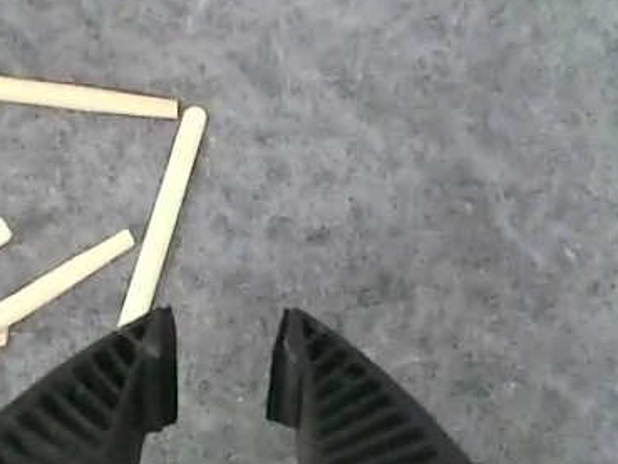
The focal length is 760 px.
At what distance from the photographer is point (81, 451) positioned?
0.095 metres

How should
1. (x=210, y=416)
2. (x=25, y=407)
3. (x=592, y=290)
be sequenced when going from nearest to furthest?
(x=25, y=407) < (x=210, y=416) < (x=592, y=290)

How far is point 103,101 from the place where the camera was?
0.571 ft

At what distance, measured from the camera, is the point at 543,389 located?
0.187 m

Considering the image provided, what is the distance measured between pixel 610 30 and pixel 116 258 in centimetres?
14.2

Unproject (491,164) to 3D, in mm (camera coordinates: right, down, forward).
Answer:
(45, -17, 195)

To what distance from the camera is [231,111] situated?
18.3 centimetres

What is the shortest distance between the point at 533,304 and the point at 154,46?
4.34 inches

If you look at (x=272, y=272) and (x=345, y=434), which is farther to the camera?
(x=272, y=272)

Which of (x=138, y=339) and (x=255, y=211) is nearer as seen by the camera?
(x=138, y=339)

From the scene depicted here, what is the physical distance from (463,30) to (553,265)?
0.063 meters

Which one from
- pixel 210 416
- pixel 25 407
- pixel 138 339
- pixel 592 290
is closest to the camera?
pixel 25 407

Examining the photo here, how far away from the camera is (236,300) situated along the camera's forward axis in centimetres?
17.5

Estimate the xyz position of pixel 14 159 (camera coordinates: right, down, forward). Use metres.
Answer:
(-0.068, -0.017, 0.169)

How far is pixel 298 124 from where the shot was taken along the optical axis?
18.7cm

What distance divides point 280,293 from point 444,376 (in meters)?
0.042

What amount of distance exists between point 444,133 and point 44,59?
0.328 feet

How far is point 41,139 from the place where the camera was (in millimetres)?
171

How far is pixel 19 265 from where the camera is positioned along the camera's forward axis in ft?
0.541

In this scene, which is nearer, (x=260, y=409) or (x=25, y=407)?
(x=25, y=407)

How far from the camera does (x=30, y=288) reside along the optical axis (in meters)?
0.161

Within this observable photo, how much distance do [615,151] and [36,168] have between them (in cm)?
14.4

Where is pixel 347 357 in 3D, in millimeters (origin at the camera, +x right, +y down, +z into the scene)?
(6, 19, 119)
